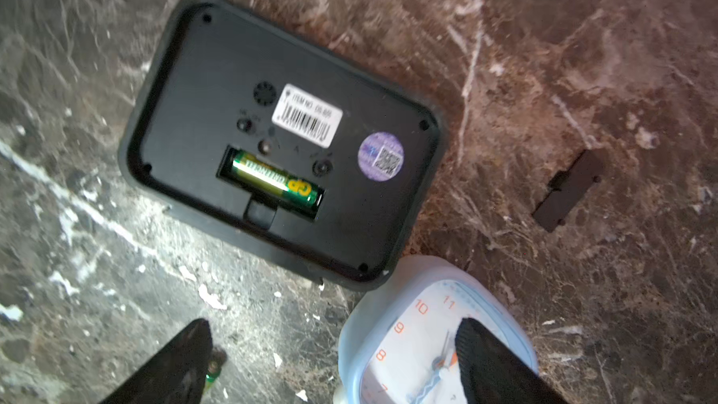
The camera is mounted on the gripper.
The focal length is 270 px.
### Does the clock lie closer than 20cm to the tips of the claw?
Yes

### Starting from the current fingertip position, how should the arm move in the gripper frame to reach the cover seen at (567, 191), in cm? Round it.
right: 15 / up: 0 / forward: 9

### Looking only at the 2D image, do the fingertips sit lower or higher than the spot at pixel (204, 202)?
Lower

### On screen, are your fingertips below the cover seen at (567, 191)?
Yes

